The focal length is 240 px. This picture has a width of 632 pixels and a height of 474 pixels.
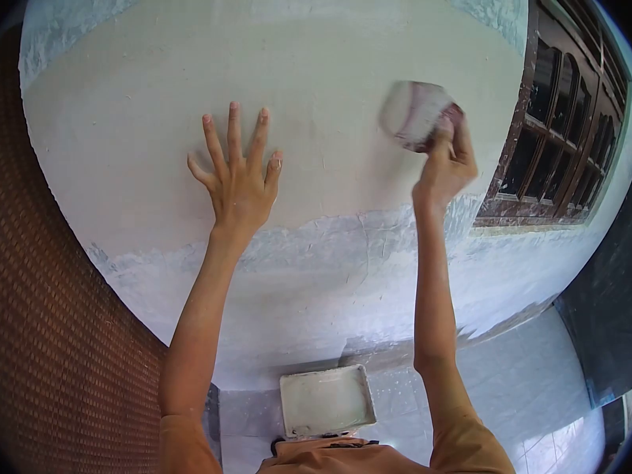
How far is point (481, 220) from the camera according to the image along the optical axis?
1.714ft

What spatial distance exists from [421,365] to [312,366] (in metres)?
0.868

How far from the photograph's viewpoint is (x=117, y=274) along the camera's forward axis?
1.453ft

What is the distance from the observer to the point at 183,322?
0.246 meters

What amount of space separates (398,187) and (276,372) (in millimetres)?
1042

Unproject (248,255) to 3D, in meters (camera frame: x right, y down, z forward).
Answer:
(-0.130, 0.036, 0.456)

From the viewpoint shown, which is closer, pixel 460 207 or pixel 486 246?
pixel 460 207

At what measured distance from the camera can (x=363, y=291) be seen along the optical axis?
0.601 meters

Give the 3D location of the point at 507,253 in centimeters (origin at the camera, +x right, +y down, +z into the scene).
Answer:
(61.6, 4.7, 59.6)

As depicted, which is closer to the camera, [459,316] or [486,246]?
[486,246]

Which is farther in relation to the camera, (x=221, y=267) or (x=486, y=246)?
(x=486, y=246)

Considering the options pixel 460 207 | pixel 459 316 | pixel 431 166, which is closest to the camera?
pixel 431 166

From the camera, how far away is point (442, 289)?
0.286 meters

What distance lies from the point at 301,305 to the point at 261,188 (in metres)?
0.394

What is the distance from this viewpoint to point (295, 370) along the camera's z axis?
1.037 meters

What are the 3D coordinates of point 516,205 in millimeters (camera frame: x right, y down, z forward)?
(568, -94, 506)

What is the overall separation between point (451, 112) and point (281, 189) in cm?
27.1

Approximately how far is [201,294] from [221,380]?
118.1 cm

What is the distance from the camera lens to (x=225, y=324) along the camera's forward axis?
0.640 metres

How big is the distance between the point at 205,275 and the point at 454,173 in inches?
12.48

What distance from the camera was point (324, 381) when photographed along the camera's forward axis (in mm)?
881

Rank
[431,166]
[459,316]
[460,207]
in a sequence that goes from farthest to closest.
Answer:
[459,316], [460,207], [431,166]

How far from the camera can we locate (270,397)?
1183mm
